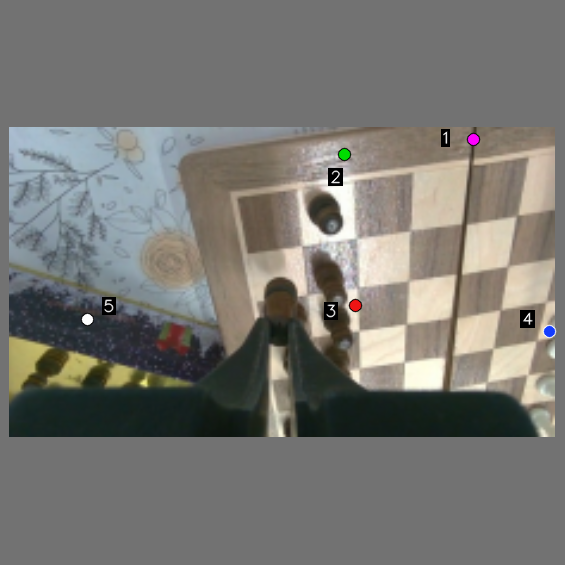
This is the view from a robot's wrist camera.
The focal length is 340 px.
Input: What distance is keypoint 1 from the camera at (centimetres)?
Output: About 16 centimeters.
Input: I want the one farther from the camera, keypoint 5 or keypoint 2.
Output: Keypoint 5.
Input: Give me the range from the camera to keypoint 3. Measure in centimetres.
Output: About 20 centimeters.
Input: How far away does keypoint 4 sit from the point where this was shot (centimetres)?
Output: About 22 centimeters.
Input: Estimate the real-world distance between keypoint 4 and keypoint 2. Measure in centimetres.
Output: About 18 centimeters.
